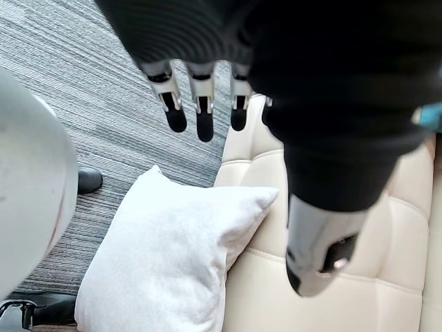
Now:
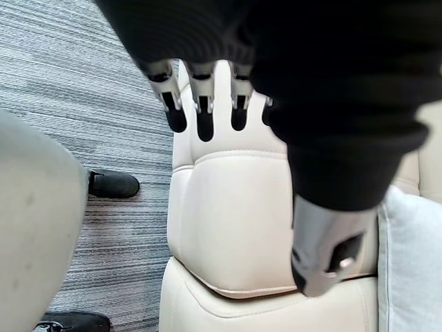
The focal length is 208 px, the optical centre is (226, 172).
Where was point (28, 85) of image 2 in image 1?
[98, 130]
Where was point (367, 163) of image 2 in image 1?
on the gripper
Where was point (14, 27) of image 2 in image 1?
[96, 76]
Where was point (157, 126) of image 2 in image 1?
[196, 180]
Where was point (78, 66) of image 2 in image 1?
[142, 119]
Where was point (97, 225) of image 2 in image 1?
hidden
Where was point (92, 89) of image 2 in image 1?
[150, 141]
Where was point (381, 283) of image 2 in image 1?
out of view
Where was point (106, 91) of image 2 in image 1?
[161, 144]
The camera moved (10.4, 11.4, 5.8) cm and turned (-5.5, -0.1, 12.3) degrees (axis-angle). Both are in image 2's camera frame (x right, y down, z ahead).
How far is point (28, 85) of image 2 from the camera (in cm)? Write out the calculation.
Same point in image 1: (98, 130)
Lens distortion: small
Without the rotation = (98, 130) rotated by (5.5, 0.1, -12.3) degrees = (88, 138)
Parallax in x = 88 − 28 = 60 px
Pixels from centre = 88 − 226 = -138 px
Depth = (focal length × move right − pixels from centre × move ahead) ÷ parallax = (208 × 10.4 − (-138) × 5.8) ÷ 60 = (2163.2 − (-800.4)) ÷ 60 = 2963.6 ÷ 60 = 49.4 cm
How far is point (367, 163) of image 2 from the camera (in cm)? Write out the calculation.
Same point in image 1: it moves with the camera, so can't triangulate
Depth by eye ≈ 5.5 cm
